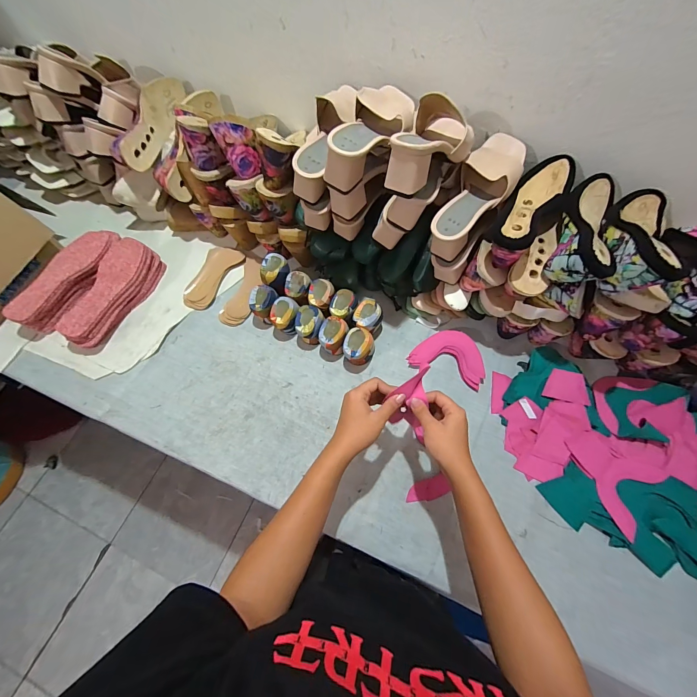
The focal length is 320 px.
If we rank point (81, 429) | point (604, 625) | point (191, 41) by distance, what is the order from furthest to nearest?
point (81, 429) → point (191, 41) → point (604, 625)

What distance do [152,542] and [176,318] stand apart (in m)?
0.953

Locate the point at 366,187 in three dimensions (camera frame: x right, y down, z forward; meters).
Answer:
(0.030, -0.261, 0.524)

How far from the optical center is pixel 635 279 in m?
0.419

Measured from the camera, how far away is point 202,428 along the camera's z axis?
0.586 meters

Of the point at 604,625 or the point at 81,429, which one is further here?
the point at 81,429

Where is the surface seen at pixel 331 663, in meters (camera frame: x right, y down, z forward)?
(-0.010, 0.186, 0.191)

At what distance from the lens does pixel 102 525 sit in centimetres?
116.0

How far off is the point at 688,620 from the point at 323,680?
1.966ft

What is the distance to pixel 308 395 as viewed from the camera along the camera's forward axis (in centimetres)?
61.5

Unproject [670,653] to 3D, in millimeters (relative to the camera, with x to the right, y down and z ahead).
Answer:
(442, 418, 443)

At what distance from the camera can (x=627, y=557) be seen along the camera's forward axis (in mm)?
493

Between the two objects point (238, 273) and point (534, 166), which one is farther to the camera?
point (238, 273)

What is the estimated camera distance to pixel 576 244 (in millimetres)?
439

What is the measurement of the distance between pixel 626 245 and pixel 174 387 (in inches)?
30.11

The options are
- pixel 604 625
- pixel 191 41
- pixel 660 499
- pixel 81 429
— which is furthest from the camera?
pixel 81 429

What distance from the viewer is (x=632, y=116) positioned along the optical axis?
45.9 cm

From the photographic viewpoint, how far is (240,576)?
333 millimetres

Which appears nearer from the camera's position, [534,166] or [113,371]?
[534,166]

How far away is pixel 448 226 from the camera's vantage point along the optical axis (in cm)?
49.8

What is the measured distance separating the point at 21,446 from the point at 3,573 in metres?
0.421

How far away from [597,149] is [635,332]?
29.5cm

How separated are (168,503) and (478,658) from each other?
128.4 centimetres
